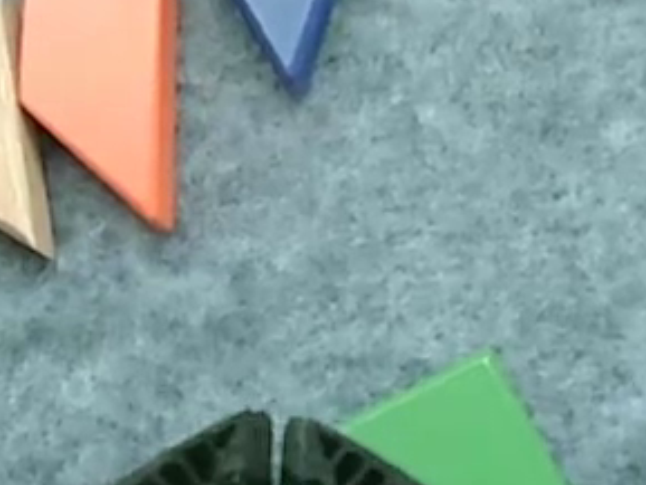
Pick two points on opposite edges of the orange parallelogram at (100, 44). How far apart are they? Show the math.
Actual size: about 2.6 cm
Edges: (21, 43), (175, 45)
Size in pixels = sqrt((175 - 21)^2 + (45 - 43)^2) = 154 px
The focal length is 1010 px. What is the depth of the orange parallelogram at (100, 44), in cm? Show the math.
Distance = focal length * actual size / size in pixels = 1010 * 2.6 / 154 = 17.1 cm
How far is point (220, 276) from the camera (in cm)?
16.2
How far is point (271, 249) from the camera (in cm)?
16.2
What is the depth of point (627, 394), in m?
0.147
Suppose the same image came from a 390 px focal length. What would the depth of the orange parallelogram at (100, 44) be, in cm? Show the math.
Distance = focal length * actual size / size in pixels = 390 * 2.6 / 154 = 6.6 cm
